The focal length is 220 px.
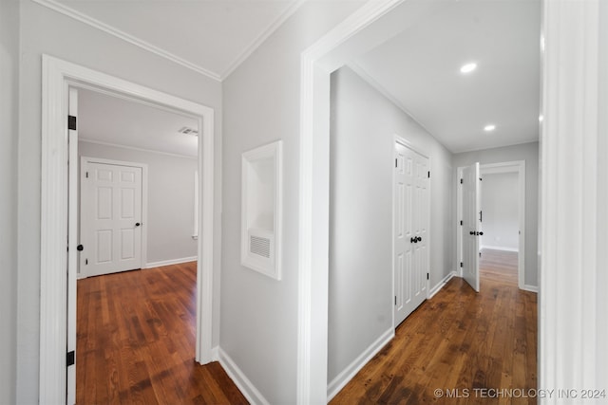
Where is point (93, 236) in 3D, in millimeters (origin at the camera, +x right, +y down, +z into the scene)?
(-3879, 630, 4031)

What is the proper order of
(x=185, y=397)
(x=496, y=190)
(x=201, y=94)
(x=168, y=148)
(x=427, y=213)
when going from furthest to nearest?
(x=496, y=190) > (x=168, y=148) > (x=427, y=213) > (x=201, y=94) > (x=185, y=397)

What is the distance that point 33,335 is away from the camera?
123cm

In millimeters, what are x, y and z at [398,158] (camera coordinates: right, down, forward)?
(1087, -503, 2516)

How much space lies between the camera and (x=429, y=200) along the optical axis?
10.6ft

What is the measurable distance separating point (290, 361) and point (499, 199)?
29.4ft

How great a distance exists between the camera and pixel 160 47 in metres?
1.65

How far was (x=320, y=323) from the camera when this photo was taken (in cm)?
122

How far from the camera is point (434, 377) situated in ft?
5.82

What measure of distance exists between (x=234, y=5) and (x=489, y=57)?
6.15 feet

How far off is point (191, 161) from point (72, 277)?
4360 millimetres

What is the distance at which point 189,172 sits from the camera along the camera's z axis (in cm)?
534

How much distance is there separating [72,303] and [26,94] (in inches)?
49.8

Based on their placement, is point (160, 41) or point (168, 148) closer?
point (160, 41)

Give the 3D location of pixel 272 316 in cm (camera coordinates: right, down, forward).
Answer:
(-20, 73, 140)

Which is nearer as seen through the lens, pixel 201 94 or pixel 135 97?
pixel 135 97

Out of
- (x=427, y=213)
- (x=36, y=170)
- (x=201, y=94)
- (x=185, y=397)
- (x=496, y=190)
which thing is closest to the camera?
(x=36, y=170)

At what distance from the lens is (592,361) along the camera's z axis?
0.49m

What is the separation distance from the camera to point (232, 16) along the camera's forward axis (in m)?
1.36

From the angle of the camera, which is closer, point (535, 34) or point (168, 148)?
point (535, 34)

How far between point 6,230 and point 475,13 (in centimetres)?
279

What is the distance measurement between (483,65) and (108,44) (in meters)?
2.80

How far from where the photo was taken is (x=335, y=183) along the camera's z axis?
64.5 inches
